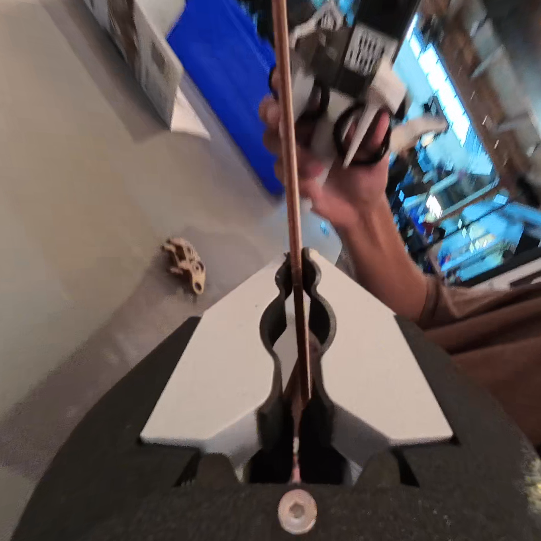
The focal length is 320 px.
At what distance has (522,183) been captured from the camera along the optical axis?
3.761m

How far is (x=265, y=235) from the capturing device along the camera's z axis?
1.441 ft

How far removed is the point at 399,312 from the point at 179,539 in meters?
0.403

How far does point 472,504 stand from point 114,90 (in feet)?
1.293

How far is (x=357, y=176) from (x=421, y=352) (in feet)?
0.858

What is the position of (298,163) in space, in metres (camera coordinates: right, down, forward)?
(0.028, -0.094, 0.291)

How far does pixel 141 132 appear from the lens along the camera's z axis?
0.331 m

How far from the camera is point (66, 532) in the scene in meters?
0.052

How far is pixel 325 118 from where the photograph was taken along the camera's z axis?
0.278 m

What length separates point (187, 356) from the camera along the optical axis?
0.084 m

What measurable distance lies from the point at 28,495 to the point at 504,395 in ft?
1.197

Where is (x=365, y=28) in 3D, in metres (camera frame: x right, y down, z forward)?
(0.082, -0.200, 0.272)

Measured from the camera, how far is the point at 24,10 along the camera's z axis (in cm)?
29.0

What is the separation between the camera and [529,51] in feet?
10.458

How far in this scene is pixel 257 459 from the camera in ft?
0.724

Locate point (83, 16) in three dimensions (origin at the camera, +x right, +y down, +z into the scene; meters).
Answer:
(-0.182, -0.251, 0.357)
